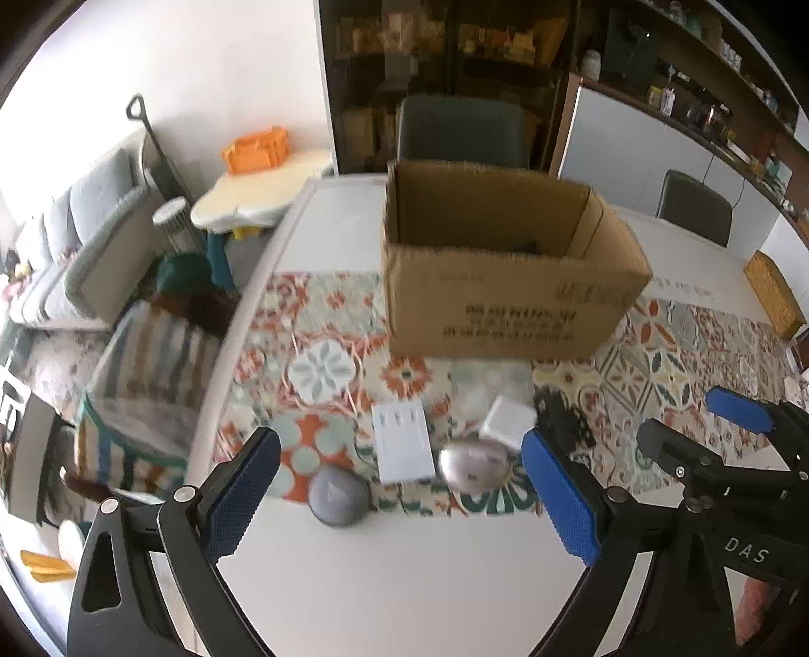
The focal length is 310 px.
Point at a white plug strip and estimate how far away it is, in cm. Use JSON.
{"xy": [400, 423], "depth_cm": 27.5}
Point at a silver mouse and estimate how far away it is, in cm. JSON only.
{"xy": [473, 466], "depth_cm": 23.9}
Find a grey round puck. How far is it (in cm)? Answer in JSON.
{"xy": [338, 494], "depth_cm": 22.9}
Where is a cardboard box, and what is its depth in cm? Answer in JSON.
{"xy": [461, 295], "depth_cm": 23.5}
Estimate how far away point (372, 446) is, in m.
0.279
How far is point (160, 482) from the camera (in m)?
0.266
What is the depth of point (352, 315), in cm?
36.4
